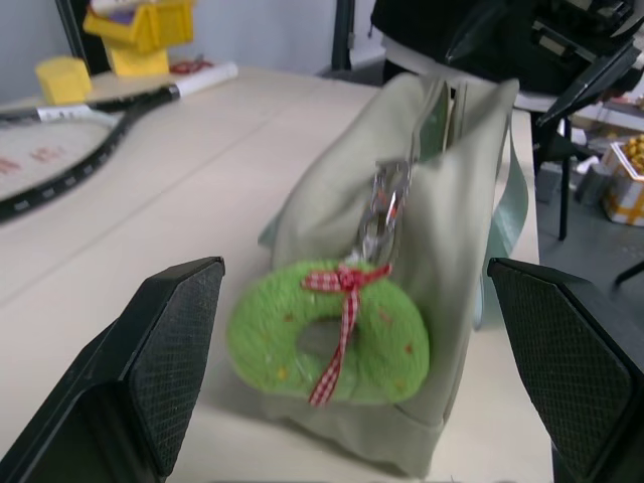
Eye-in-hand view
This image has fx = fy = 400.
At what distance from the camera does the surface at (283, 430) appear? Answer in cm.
22.1 cm.
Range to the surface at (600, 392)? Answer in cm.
6.3 cm.
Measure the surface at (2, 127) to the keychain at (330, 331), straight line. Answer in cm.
59.7 cm.
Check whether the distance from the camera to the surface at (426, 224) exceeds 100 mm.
Yes.
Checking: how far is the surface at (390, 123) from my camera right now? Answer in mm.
215 mm.
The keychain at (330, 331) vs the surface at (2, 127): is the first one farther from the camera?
No.
